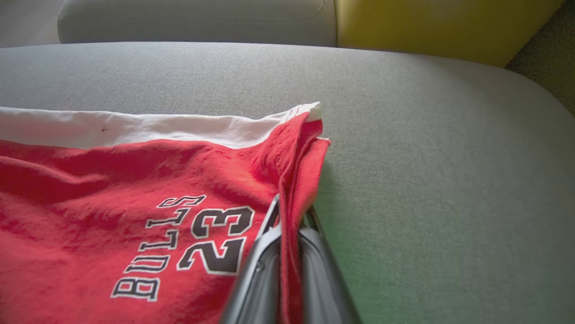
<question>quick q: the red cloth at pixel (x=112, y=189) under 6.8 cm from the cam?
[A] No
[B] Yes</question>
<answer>[A]</answer>
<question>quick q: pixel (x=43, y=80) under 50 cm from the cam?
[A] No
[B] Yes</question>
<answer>[B]</answer>
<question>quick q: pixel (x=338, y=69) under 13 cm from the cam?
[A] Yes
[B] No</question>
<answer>[B]</answer>
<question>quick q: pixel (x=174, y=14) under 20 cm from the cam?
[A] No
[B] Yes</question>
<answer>[A]</answer>
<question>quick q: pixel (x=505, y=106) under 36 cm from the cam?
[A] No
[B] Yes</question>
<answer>[B]</answer>
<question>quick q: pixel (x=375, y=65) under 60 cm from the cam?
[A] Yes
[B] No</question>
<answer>[A]</answer>
